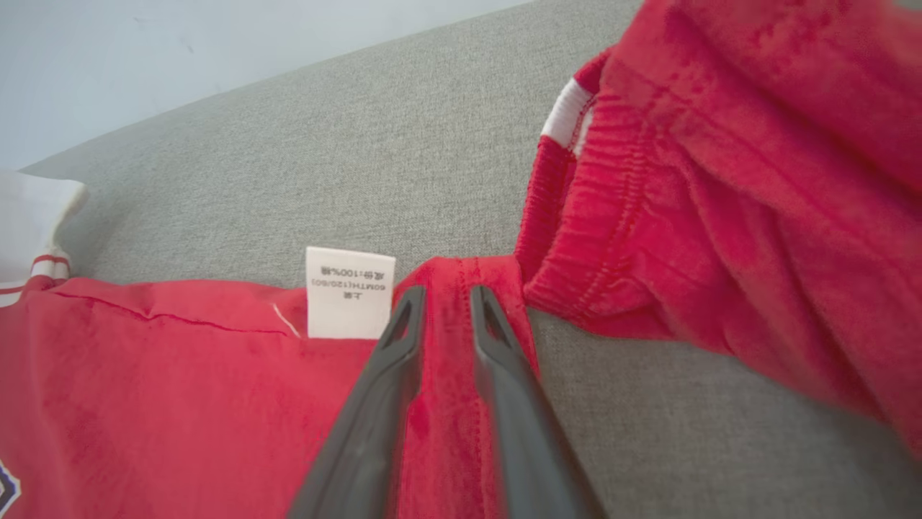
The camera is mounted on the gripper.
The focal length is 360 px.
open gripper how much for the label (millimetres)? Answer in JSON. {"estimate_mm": 25}
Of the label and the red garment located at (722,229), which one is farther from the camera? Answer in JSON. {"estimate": "label"}
